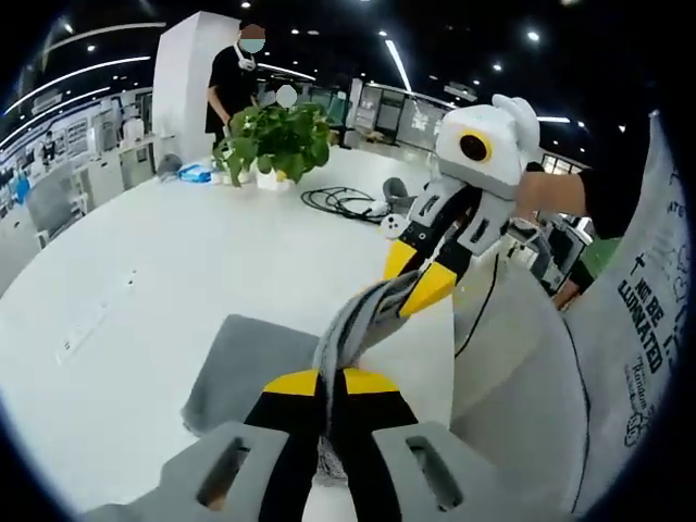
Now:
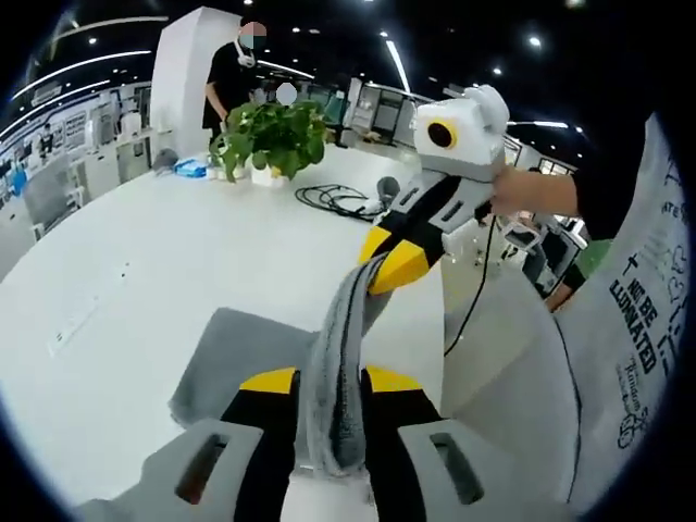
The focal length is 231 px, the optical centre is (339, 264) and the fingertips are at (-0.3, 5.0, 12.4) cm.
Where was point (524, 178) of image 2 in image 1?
[534, 181]
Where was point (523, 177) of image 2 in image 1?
[533, 180]
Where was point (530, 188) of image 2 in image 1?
[540, 191]
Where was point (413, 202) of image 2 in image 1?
[435, 214]
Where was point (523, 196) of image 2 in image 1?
[535, 200]
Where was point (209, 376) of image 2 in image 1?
[221, 383]
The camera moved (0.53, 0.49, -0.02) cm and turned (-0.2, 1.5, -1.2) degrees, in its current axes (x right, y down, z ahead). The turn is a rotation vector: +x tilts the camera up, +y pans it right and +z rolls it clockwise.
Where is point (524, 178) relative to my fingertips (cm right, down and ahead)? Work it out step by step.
Match in image 1: (534, 181)
Lens distortion: too large to triangulate
Depth ≈ 16.7 cm
Right of the camera ≈ 19.0 cm
Down from the camera ≈ -8.8 cm
From the fingertips = (right, down, depth) - fingertips = (19.0, -8.8, 16.7) - (-0.3, 5.0, 12.4) = (19.3, -13.8, 4.3) cm
Is that point where the fingertips would close? no
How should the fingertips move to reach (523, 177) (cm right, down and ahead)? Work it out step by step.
Match in image 1: (533, 180)
Lens distortion: too large to triangulate
Depth ≈ 16.7 cm
Right of the camera ≈ 18.8 cm
Down from the camera ≈ -8.9 cm
From the fingertips = (right, down, depth) - fingertips = (18.8, -8.9, 16.7) - (-0.3, 5.0, 12.4) = (19.1, -13.9, 4.3) cm
Is that point where the fingertips would close? no
